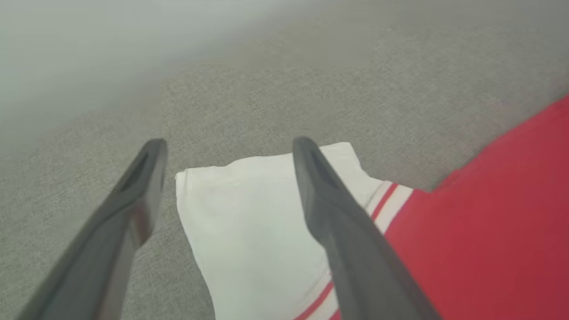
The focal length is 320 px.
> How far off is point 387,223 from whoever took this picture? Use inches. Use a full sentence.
The camera sees point 387,223 at a depth of 8.9 inches.
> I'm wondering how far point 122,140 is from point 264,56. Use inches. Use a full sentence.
The 3D distance between point 264,56 and point 122,140 comes to 6.5 inches.
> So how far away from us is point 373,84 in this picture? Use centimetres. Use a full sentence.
The range from the camera to point 373,84 is 30.7 centimetres.
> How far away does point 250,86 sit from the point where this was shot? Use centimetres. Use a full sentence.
Measured from the camera, point 250,86 is 30.0 centimetres away.
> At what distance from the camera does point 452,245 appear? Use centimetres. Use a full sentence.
Looking through the camera, point 452,245 is about 23.2 centimetres away.
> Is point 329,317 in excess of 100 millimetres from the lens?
Yes
